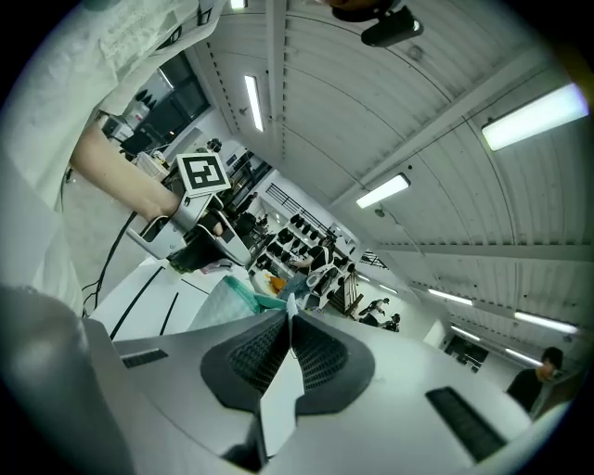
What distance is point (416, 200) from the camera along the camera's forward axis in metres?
1.779

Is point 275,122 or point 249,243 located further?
point 249,243

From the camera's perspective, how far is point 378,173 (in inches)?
68.63

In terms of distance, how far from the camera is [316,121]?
188.3 centimetres

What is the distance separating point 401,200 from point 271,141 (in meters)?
3.266

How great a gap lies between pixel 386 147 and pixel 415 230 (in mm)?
1776

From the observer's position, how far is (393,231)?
289.7 centimetres

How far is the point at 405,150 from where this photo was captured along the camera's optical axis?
1.162 meters

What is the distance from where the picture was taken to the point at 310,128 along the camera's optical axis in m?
2.080

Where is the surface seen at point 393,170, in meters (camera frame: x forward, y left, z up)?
(1.687, -1.493, 1.061)

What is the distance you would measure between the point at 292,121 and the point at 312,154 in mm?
786

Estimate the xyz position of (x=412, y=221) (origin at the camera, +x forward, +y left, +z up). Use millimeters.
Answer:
(2169, -2249, 390)

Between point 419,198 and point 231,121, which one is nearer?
point 419,198

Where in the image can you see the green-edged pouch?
(243, 295)

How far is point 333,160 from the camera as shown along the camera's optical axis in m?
2.425

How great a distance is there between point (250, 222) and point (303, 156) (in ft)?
7.293

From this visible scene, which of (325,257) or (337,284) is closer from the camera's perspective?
(325,257)

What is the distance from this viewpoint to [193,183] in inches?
6.08
